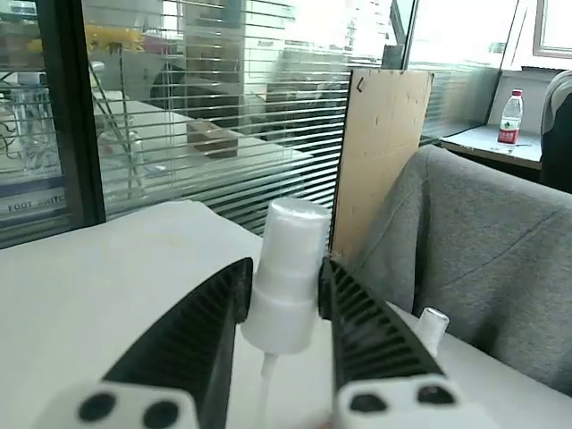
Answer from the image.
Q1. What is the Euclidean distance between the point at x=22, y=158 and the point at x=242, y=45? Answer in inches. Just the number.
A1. 17.8

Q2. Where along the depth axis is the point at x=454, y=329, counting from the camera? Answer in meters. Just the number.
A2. 0.545

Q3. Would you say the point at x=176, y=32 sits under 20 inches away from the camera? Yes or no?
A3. No.

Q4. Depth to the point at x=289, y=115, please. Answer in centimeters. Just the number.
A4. 100.0

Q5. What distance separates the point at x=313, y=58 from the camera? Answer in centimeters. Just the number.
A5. 97.5

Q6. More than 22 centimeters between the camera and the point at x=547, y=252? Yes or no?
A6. Yes.

